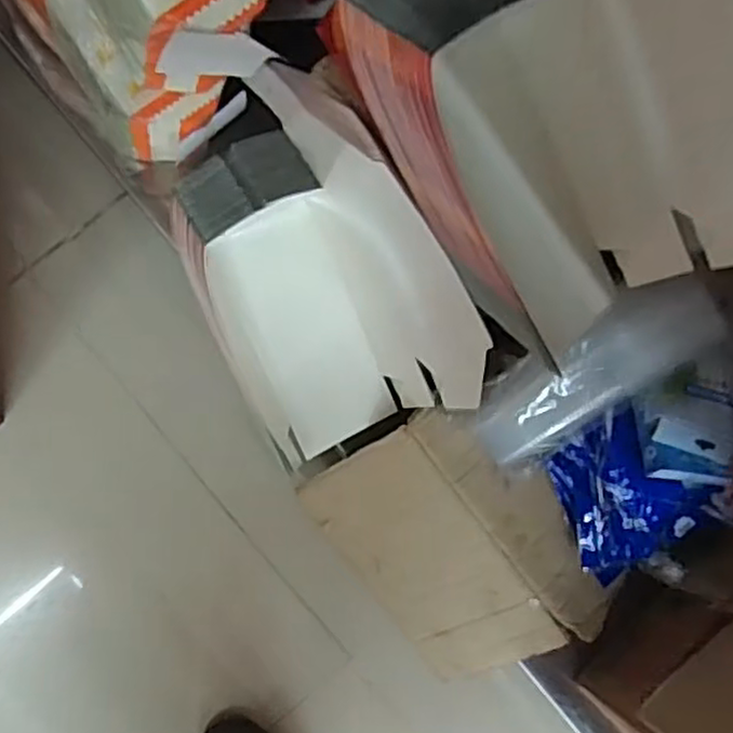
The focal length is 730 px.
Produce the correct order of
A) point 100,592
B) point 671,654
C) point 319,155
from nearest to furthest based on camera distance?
point 319,155 < point 671,654 < point 100,592

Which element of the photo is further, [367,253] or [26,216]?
[26,216]

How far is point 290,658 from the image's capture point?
863 millimetres

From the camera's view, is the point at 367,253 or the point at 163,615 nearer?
the point at 367,253

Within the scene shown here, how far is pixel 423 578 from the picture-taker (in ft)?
2.59

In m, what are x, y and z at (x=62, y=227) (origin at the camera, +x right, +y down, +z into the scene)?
(-0.376, -0.168, 0.883)

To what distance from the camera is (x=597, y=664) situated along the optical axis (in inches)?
31.50

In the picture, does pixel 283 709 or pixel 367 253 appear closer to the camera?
pixel 367 253

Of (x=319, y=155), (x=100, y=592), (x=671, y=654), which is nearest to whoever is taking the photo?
(x=319, y=155)

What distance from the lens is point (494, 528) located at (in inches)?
29.44

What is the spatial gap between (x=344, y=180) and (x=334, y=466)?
0.931ft

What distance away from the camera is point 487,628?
0.79 metres

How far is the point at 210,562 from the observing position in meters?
0.85

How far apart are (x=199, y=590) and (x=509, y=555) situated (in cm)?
37.2

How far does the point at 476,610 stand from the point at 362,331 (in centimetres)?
32.9

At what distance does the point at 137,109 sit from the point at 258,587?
54.9 centimetres

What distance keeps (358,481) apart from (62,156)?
1.719ft

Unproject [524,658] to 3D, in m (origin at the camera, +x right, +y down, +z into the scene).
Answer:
(0.174, 0.325, 0.792)

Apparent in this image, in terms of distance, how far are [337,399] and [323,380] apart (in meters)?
0.03

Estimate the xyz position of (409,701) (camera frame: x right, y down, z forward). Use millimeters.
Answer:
(59, 465, 970)

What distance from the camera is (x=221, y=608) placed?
2.792ft

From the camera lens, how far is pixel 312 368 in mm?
730

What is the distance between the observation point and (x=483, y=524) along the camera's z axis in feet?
2.45
